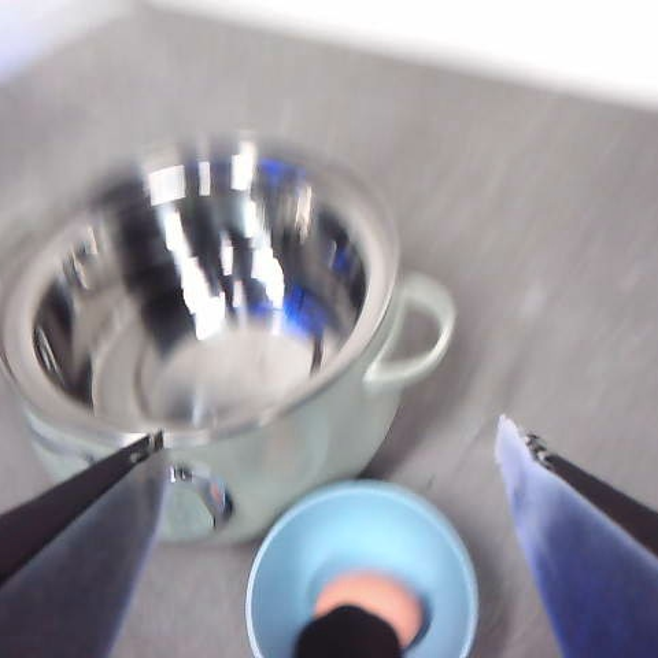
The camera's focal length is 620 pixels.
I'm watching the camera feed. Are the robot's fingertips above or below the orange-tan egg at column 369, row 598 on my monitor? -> above
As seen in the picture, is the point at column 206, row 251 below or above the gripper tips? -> above
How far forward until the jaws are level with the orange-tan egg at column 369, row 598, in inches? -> 5.8
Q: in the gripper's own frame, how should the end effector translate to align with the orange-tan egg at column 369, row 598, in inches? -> right 0.7, down 7.4
